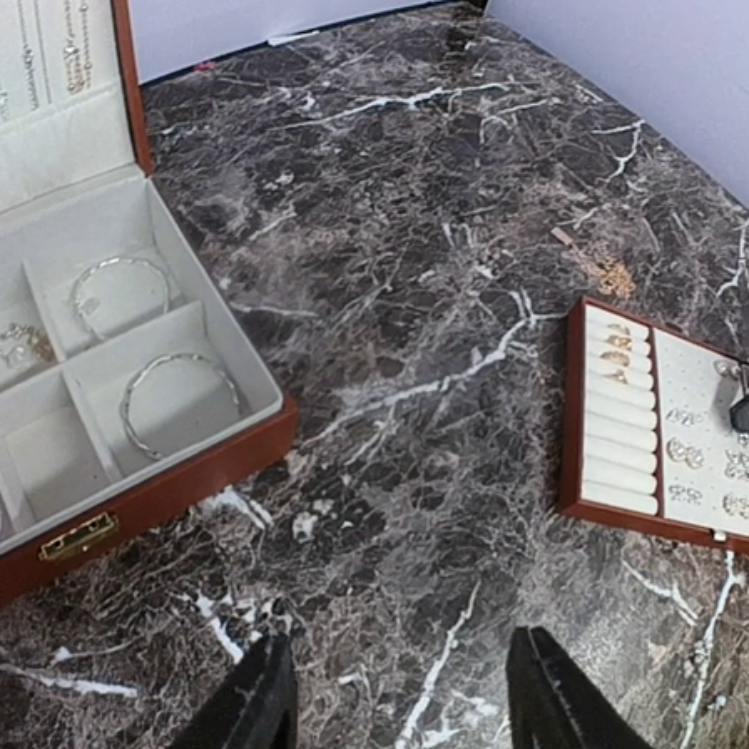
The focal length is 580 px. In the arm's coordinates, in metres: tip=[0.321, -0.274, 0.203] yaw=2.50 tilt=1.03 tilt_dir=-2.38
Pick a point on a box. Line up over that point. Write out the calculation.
Box: pixel (659, 463)
Where the gripper would land: (303, 677)
Error right in the picture ≈ 0.213 m
Error up in the picture ≈ 0.118 m
Picture right, in the arm's axes = (cos(yaw), sin(yaw)) = (cos(2.50), sin(2.50)) = (-0.801, 0.598)
Picture up, in the arm's axes = (-sin(yaw), cos(yaw)) = (-0.598, -0.801)
Move = error right * picture right + error up * picture up = 0.213 * (-0.801, 0.598) + 0.118 * (-0.598, -0.801) = (-0.241, 0.033) m
New position = tip + move = (0.321, -0.274) + (-0.241, 0.033) = (0.080, -0.241) m
Distance to move = sqrt((-0.241)^2 + 0.033^2) = 0.243 m
Lined up already (within 0.02 m)? 0.243 >= 0.02, so no
